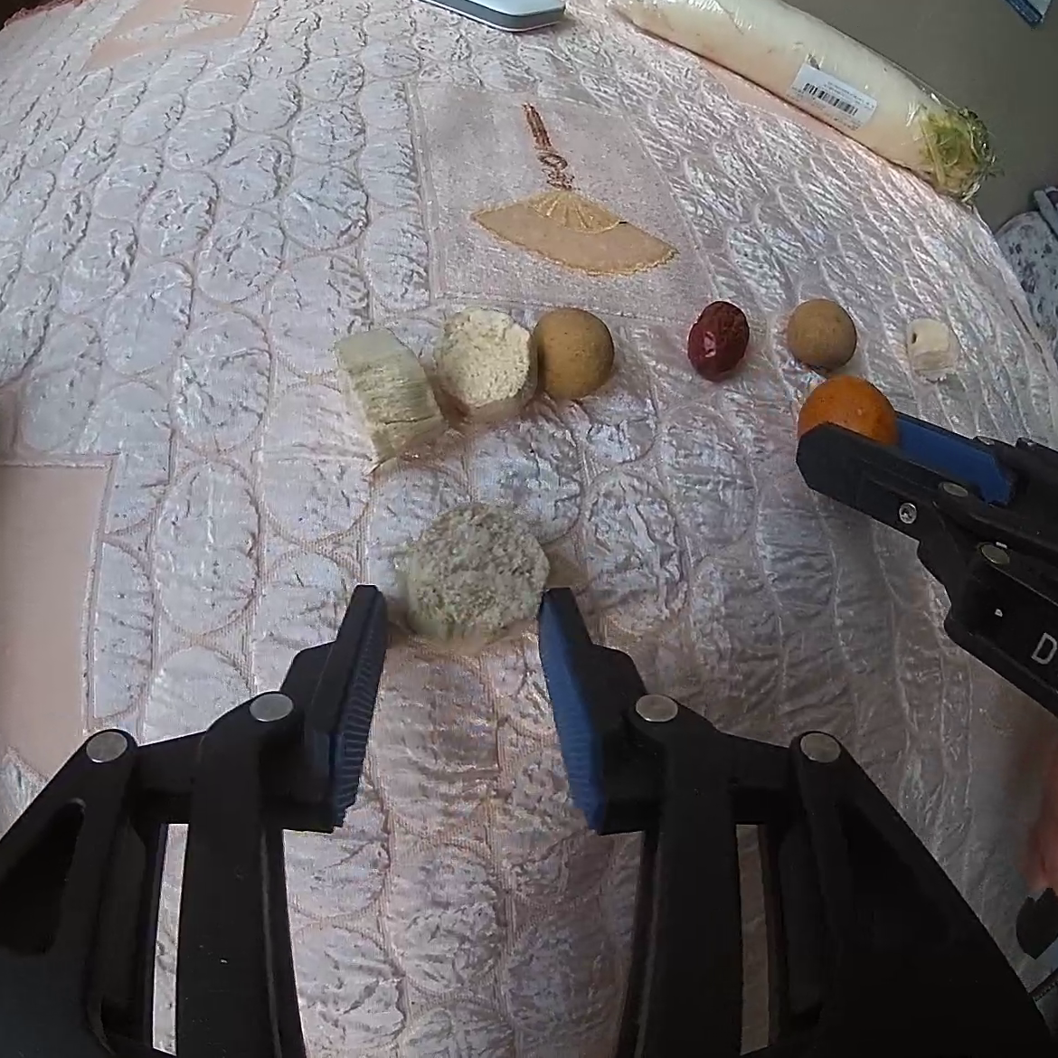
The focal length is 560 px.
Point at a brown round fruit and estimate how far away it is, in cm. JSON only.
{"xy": [571, 354], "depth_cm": 14.0}
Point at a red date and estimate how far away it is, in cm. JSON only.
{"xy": [718, 337], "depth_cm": 15.6}
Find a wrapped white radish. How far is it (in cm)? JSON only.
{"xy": [793, 64], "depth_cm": 22.8}
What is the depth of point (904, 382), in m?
0.184
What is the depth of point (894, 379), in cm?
18.4
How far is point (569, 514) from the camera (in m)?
0.143
